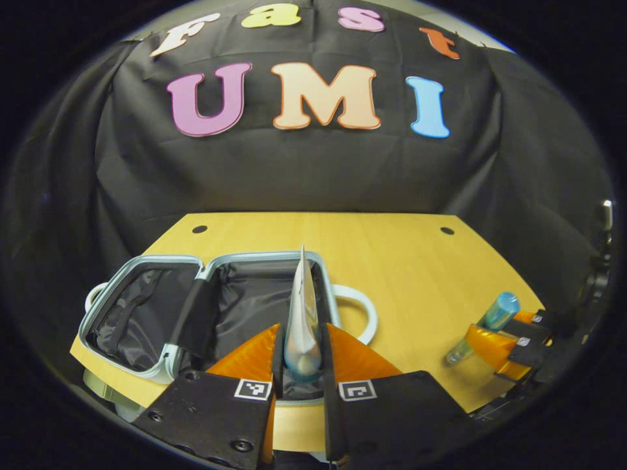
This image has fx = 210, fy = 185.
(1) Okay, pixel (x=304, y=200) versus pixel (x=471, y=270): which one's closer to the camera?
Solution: pixel (x=471, y=270)
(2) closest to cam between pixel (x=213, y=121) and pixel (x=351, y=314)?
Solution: pixel (x=351, y=314)
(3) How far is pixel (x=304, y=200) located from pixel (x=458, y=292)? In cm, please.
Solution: 59.2
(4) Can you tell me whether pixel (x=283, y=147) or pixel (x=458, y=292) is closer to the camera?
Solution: pixel (x=458, y=292)
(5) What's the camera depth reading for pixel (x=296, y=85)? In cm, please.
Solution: 48.1
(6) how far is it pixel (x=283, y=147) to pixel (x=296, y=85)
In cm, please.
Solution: 24.3
